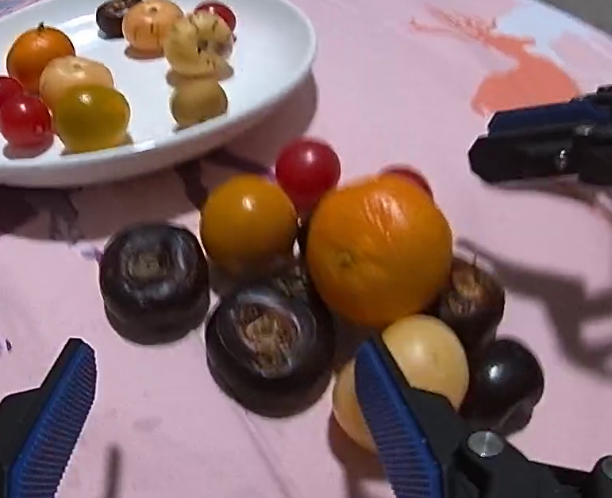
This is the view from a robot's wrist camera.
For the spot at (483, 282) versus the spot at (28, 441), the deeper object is the spot at (483, 282).
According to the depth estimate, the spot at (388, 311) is 14.8 centimetres from the camera.
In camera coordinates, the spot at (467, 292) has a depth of 16.7 centimetres.
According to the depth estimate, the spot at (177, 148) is 19.6 centimetres from the camera.
